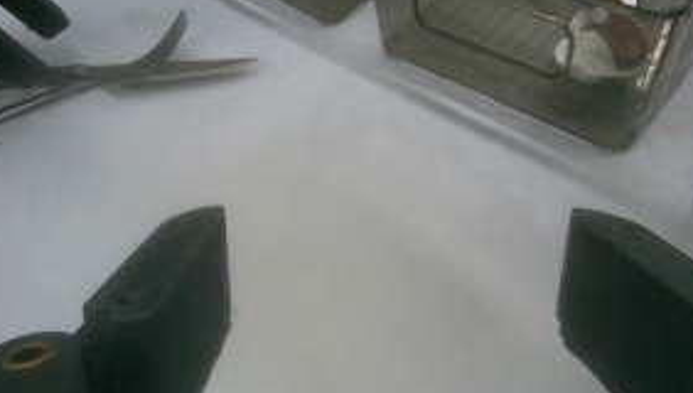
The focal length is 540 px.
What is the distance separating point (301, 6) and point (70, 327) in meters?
0.235

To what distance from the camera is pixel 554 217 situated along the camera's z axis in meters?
0.236

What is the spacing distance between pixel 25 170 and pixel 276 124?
155 mm

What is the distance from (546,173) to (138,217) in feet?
0.674

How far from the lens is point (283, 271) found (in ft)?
0.802

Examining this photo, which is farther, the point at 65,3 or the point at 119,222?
the point at 65,3

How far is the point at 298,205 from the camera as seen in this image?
265 millimetres

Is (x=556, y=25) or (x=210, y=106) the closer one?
(x=556, y=25)

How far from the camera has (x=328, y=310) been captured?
9.01 inches

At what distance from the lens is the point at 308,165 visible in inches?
11.00

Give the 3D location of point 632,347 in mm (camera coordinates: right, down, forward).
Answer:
(43, 23, 79)

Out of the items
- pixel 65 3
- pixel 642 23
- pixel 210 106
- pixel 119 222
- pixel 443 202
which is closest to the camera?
pixel 642 23

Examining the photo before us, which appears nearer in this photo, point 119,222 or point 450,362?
point 450,362

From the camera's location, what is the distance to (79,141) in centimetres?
32.3

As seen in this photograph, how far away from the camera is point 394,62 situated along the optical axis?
0.315m

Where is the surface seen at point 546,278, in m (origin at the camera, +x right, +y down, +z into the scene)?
(0.083, 0.034, 0.220)

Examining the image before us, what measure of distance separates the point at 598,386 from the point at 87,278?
0.759 feet

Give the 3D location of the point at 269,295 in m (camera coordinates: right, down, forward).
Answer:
(-0.034, 0.044, 0.238)

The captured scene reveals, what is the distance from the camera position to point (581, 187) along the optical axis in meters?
0.242

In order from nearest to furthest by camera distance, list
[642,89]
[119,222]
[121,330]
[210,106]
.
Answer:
[121,330] < [642,89] < [119,222] < [210,106]

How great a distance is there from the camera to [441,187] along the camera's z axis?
25.6cm

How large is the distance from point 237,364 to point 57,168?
0.177 meters

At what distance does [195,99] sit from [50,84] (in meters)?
0.112
